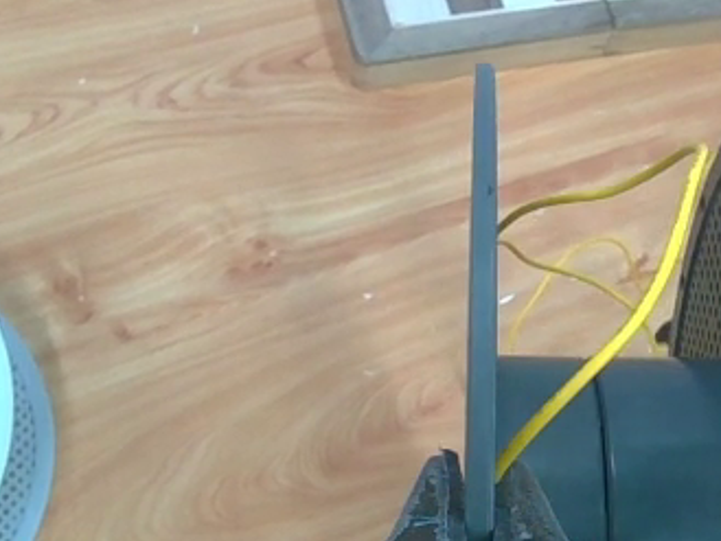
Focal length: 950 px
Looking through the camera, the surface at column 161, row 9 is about 538 millimeters away.
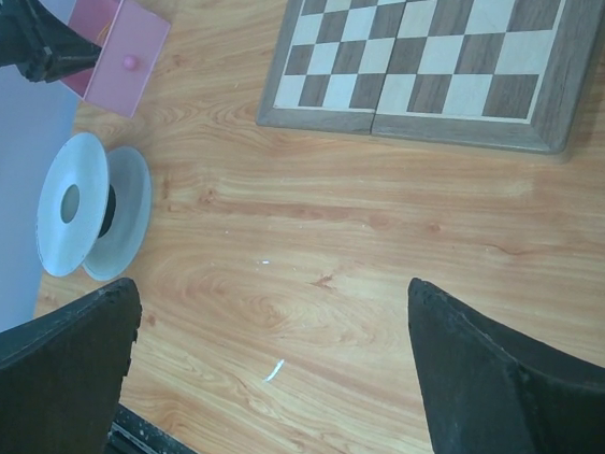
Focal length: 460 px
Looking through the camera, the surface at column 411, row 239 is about 373 millimeters away.
